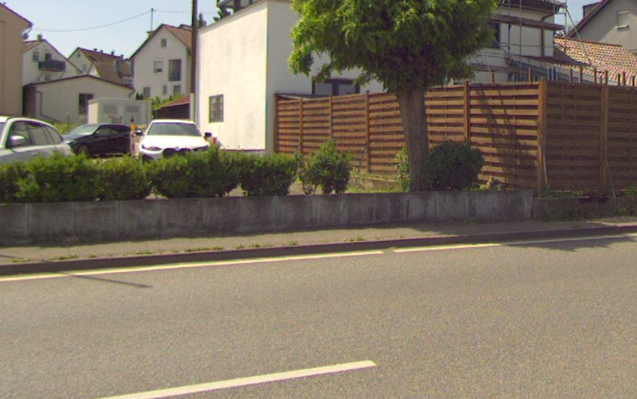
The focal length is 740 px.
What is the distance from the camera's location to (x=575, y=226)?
34.4 ft

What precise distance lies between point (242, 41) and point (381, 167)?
8.89m

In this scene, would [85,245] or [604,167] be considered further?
[604,167]

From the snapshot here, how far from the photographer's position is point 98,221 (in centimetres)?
944

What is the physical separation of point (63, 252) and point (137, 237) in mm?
1126

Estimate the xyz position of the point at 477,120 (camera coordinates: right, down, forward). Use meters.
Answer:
(2.89, -1.36, 13.12)

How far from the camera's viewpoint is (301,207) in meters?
10.4

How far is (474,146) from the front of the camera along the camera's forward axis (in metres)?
11.4

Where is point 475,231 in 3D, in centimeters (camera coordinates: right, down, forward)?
(212, 41, 987)

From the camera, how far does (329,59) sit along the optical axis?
1230 centimetres

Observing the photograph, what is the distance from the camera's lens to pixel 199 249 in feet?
28.0

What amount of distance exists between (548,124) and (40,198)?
7596 millimetres

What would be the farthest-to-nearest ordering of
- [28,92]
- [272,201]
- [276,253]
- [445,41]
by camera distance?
1. [28,92]
2. [445,41]
3. [272,201]
4. [276,253]

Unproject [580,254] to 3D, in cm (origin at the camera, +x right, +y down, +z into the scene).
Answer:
(314, 64, 868)

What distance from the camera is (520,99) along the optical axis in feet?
39.5

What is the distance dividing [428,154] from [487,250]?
287cm

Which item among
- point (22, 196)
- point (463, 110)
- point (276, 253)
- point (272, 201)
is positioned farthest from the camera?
point (463, 110)

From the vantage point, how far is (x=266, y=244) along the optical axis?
28.8 ft

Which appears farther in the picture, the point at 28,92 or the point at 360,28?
the point at 28,92

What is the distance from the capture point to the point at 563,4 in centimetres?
3019

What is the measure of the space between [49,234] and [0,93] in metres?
46.4

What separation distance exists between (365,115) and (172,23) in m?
66.4

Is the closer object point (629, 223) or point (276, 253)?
point (276, 253)
